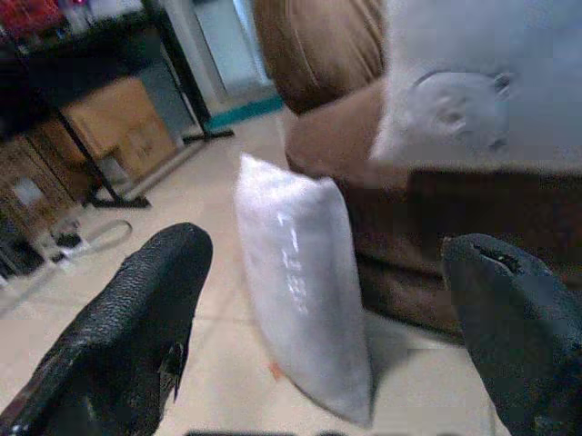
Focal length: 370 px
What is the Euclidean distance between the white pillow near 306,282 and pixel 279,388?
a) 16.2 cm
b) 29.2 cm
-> b
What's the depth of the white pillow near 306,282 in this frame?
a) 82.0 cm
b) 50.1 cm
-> b
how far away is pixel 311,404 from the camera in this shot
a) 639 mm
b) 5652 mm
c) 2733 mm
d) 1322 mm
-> a
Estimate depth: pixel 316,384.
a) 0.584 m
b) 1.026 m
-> a
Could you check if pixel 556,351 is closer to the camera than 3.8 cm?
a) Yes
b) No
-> b
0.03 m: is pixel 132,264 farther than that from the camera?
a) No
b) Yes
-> b
